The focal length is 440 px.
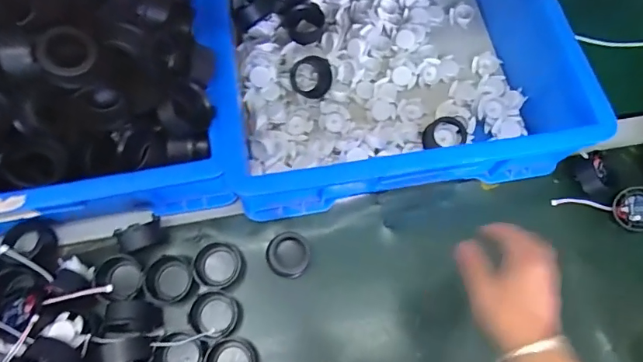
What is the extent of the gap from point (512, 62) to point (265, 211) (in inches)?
15.60

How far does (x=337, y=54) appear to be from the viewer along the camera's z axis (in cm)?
60.0

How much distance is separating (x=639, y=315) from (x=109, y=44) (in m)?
0.661

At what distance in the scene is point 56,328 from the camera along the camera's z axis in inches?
18.18

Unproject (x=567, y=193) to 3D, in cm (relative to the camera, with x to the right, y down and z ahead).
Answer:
(31.9, 1.6, 57.0)

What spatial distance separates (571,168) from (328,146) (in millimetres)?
318

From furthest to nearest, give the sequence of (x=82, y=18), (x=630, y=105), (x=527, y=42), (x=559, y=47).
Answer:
(x=630, y=105) > (x=527, y=42) > (x=559, y=47) > (x=82, y=18)

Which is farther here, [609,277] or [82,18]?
[609,277]

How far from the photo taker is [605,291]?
0.529m

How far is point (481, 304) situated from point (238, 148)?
0.281 meters

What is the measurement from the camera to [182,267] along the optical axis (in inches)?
20.45

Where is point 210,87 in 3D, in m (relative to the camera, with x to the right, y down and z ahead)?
(-0.116, -0.098, 0.462)

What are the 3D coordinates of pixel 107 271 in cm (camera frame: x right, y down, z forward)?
(-24.4, 10.3, 49.9)

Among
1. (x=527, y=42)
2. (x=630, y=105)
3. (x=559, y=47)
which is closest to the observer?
(x=559, y=47)

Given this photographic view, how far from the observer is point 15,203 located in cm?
41.6

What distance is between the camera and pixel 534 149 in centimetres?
51.8

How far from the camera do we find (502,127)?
1.870 feet

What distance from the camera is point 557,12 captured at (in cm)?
52.5

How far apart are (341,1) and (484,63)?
22.1cm

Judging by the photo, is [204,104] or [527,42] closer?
[204,104]

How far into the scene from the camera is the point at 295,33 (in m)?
0.608

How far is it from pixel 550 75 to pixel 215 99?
15.85 inches

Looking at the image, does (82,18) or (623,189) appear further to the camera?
(623,189)
